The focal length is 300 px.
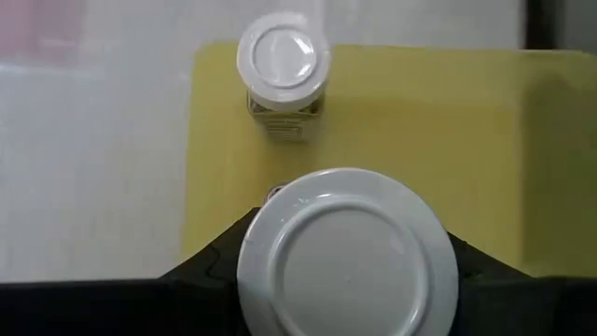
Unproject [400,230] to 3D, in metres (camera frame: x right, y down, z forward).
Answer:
(0.022, 0.013, 0.065)

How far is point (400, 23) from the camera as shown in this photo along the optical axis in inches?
10.61

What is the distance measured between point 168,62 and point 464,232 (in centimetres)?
29.1

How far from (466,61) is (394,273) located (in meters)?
0.270

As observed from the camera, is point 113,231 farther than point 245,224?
Yes

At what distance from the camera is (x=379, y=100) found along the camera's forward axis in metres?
0.263

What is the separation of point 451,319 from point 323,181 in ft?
0.122

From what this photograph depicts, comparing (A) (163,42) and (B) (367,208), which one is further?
(A) (163,42)

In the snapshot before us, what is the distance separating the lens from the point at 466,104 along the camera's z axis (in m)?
0.265

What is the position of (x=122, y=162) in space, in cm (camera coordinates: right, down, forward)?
(-14.9, -0.7, 25.1)

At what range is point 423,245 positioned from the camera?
0.066 m

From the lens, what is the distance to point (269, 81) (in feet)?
0.476

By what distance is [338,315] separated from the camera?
62 mm

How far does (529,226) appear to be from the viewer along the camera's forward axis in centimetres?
24.8

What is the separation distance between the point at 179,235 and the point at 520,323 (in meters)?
0.246

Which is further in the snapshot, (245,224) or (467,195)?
(467,195)

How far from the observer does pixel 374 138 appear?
0.259 meters
